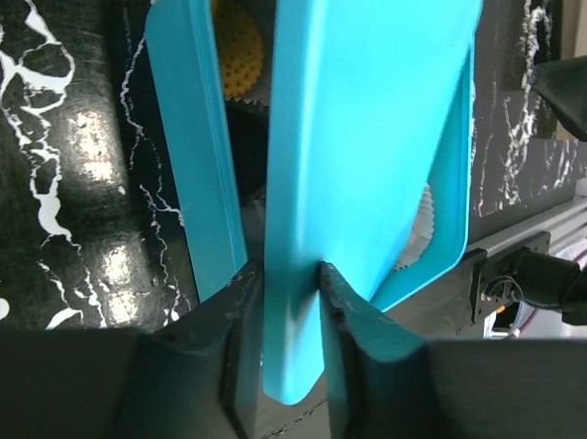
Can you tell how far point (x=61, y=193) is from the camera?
16.9 centimeters.

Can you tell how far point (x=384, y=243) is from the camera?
22.3 centimeters.

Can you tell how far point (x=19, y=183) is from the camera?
15.9 centimeters.

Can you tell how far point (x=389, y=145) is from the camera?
17.7 centimeters.

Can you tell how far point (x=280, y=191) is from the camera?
12.0 centimeters.

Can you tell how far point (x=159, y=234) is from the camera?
20.0 centimeters.

